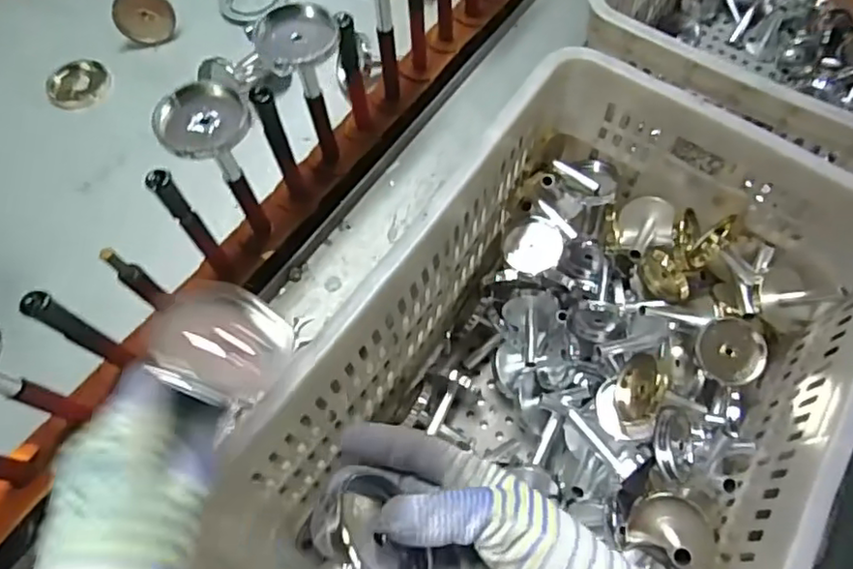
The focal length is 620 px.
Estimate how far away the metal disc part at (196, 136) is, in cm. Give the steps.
Edge pixels: (159, 101), (241, 141)
Physical size ~ 7.1 cm
Size in the image = sqrt((241 - 159)**2 + (141 - 101)**2) = 91 px
Depth = focal length * physical size / size in the image = 620 * 7.1 / 91 = 48.4 cm
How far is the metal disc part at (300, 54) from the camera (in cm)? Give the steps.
Edge pixels: (306, 2), (306, 98)
Physical size ~ 8.1 cm
Size in the image = 98 - 2 = 96 px
Depth = focal length * physical size / size in the image = 620 * 8.1 / 96 = 52.3 cm
